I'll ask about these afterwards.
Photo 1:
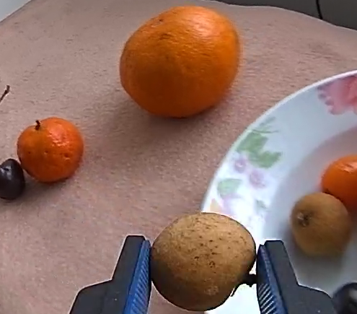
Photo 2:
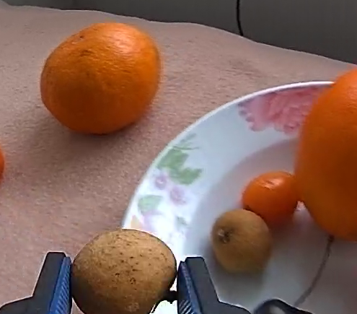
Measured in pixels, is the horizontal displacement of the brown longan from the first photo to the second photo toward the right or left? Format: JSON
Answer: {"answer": "left"}
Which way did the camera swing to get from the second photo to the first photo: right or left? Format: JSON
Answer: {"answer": "left"}
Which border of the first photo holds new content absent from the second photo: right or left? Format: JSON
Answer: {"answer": "left"}
